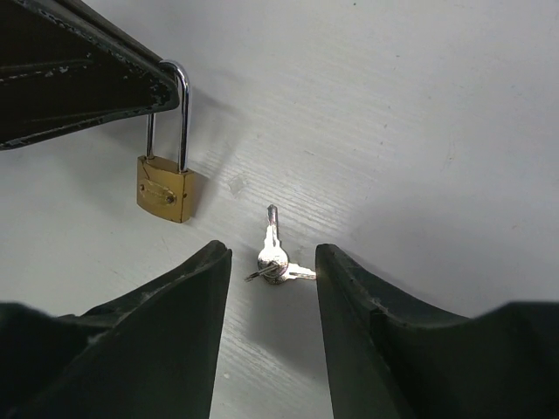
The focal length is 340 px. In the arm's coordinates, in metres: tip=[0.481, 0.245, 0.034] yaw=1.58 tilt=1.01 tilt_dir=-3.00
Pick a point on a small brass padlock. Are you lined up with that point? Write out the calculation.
Small brass padlock: at (166, 182)
Going straight down, the gripper lands at: (280, 249)
Gap right in the picture ≈ -0.057 m
Gap up in the picture ≈ 0.034 m
Picture right, in the arm's axes = (cos(yaw), sin(yaw)) = (cos(1.58), sin(1.58)) = (-0.009, 1.000)
Picture up, in the arm's axes = (-sin(yaw), cos(yaw)) = (-1.000, -0.009)
Move = gap right · picture right + gap up · picture up = -0.057 · (-0.009, 1.000) + 0.034 · (-1.000, -0.009) = (-0.033, -0.057) m
New position = tip + move = (0.481, 0.245) + (-0.033, -0.057) = (0.448, 0.188) m
Length of the move = √((-0.033)² + (-0.057)²) = 0.066 m
Lined up (within 0.02 m)? 0.066 ≥ 0.02, so no
